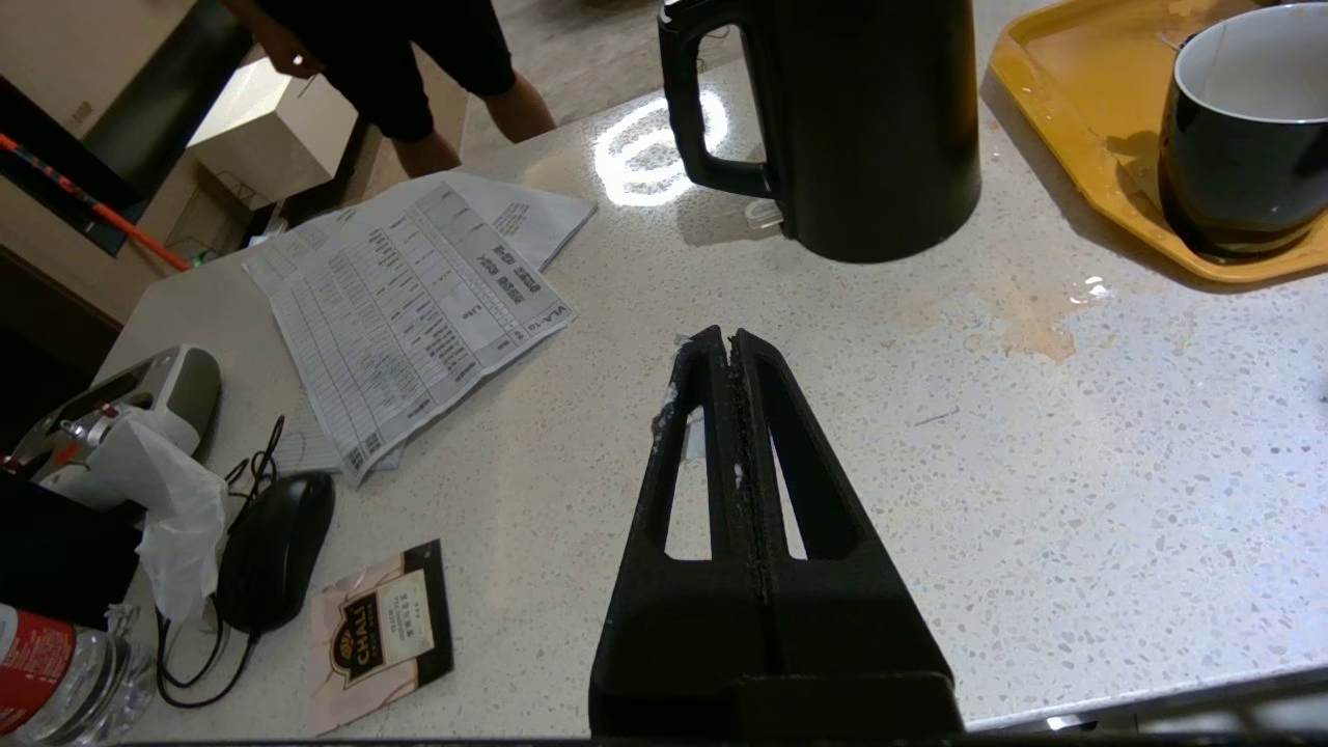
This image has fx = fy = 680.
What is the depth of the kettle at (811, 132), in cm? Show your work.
Real span ≈ 18.8 cm
Endpoints: (672, 132), (978, 132)
Span in the image = 978 - 672 = 306 px
Distance from the camera = focal length · real span / span in the image = 680 · 18.8 / 306 = 41.8 cm
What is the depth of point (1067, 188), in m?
0.439
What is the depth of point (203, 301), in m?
0.723
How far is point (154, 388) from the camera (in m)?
0.561
